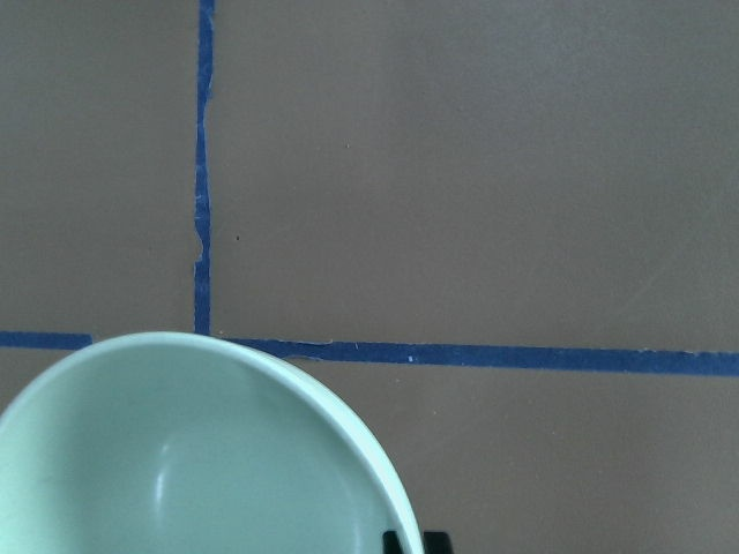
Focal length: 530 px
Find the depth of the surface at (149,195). around 11.7 inches
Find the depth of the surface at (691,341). around 8.8 inches
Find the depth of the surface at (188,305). around 11.4 inches
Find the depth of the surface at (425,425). around 9.9 inches
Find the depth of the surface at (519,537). around 9.4 inches
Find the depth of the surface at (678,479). around 8.8 inches
